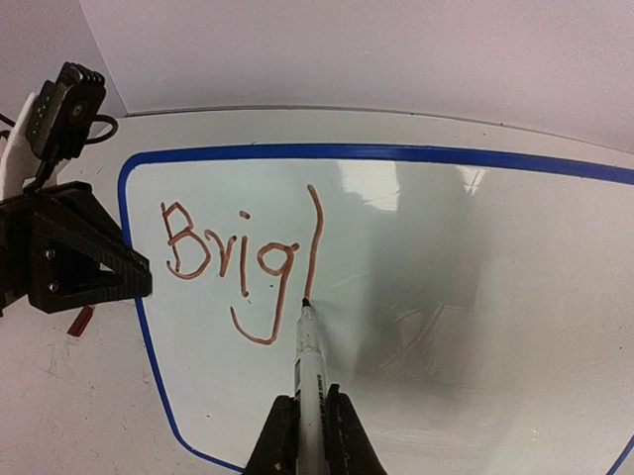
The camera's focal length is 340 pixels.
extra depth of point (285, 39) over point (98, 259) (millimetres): 347
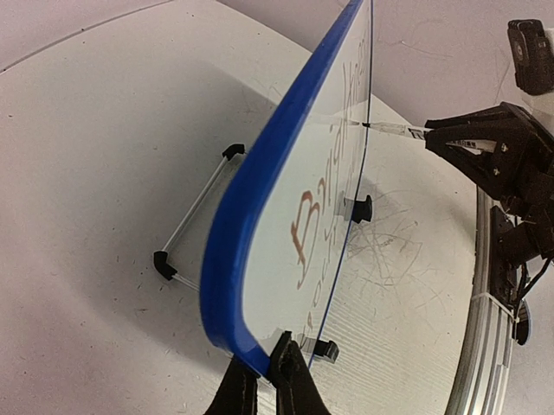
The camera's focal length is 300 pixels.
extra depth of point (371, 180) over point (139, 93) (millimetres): 57
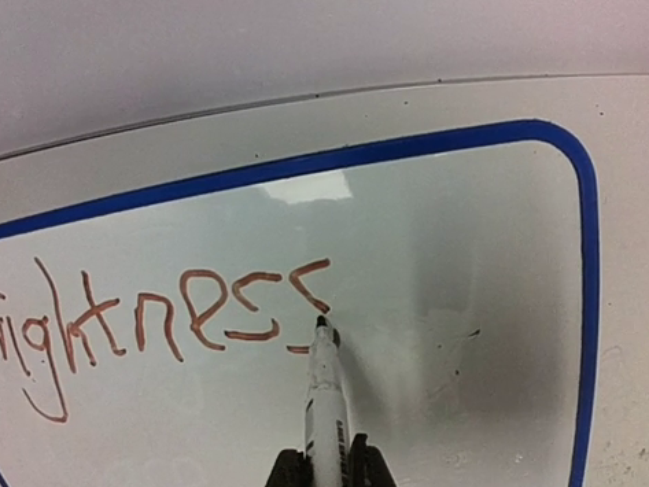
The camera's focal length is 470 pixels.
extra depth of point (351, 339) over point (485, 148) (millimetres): 23
